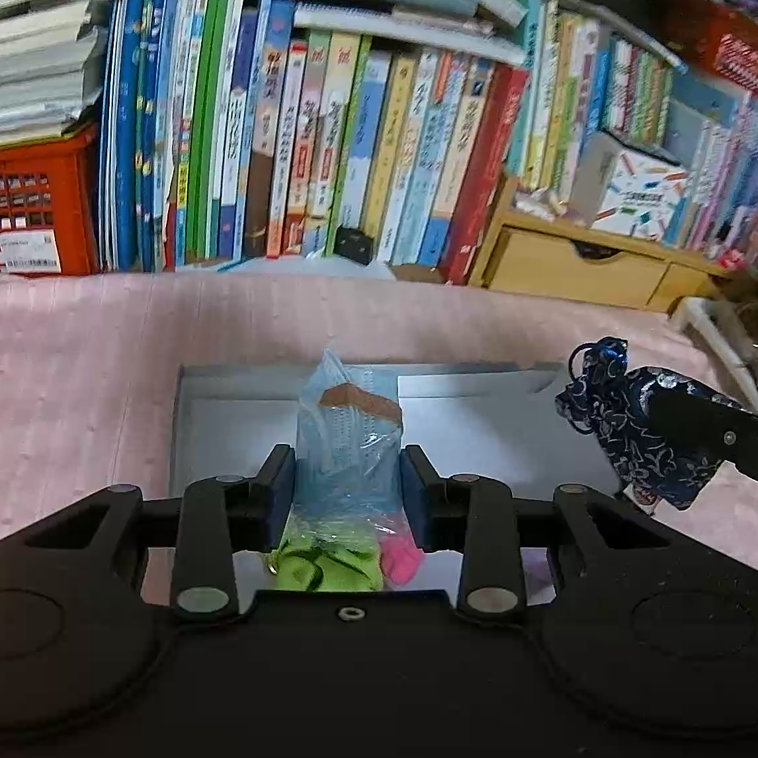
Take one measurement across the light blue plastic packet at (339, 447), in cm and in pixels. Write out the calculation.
Actual span ~ 3.0 cm
Edges: (296, 444), (399, 452)
Apparent span = sqrt((399 - 296)**2 + (452 - 444)**2) = 103 px
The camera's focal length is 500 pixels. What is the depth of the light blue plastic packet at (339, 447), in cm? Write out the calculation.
Distance from the camera = focal length * actual span / apparent span = 500 * 3.0 / 103 = 14.6 cm
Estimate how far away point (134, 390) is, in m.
0.323
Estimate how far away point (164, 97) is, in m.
0.334
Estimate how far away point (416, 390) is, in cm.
36.1
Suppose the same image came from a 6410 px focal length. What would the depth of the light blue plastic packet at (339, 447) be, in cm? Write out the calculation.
Distance from the camera = focal length * actual span / apparent span = 6410 * 3.0 / 103 = 186.7 cm
